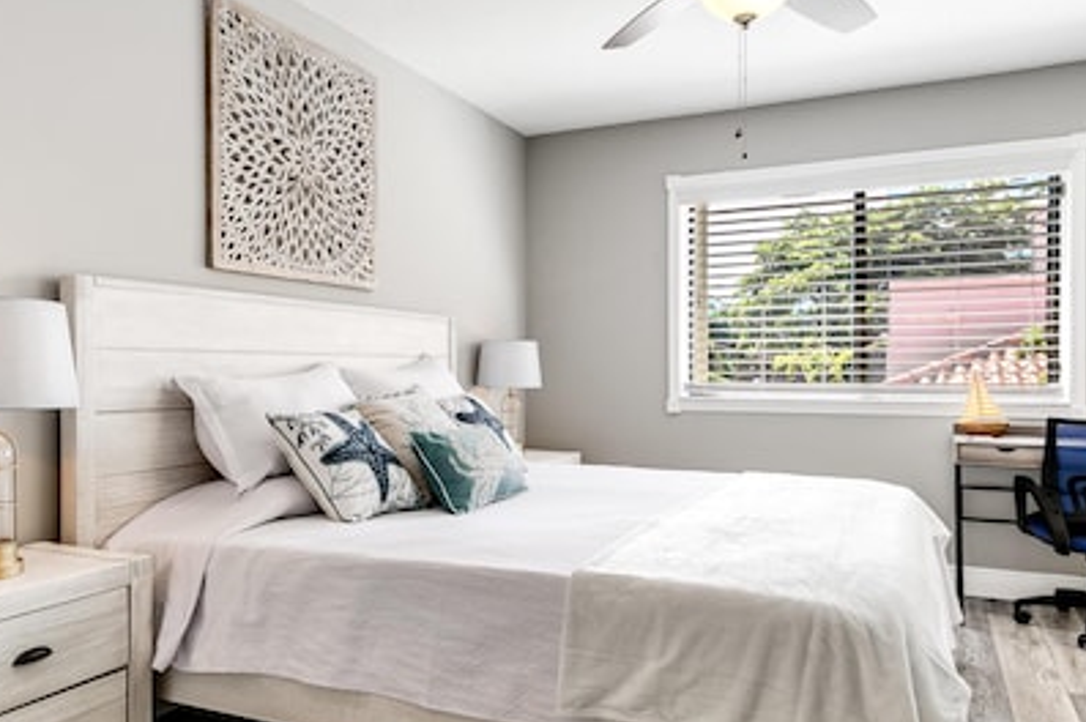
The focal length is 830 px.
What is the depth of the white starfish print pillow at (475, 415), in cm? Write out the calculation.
Opposite edges: (441, 406), (520, 446)
Real size ≈ 33.4 cm
Size in the image = sqrt((520 - 441)^2 + (446 - 406)^2) = 89 px
Distance from the camera = focal length * real size / size in the image = 830 * 33.4 / 89 = 311.5 cm
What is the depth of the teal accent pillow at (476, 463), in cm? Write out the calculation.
Opposite edges: (428, 486), (518, 453)
Real size ≈ 30.1 cm
Size in the image = sqrt((518 - 428)^2 + (486 - 453)^2) = 96 px
Distance from the camera = focal length * real size / size in the image = 830 * 30.1 / 96 = 260.2 cm
